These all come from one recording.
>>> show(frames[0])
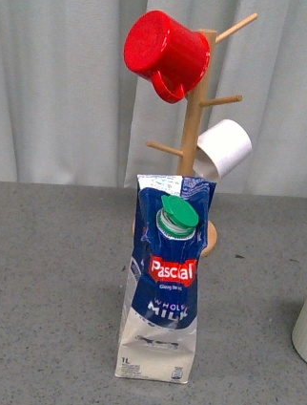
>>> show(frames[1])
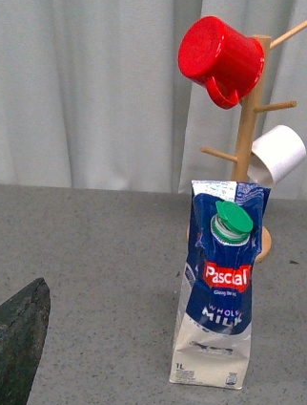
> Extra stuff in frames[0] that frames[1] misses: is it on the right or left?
Right.
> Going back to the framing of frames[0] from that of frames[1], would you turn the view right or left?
Right.
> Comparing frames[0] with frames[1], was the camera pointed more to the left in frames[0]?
No.
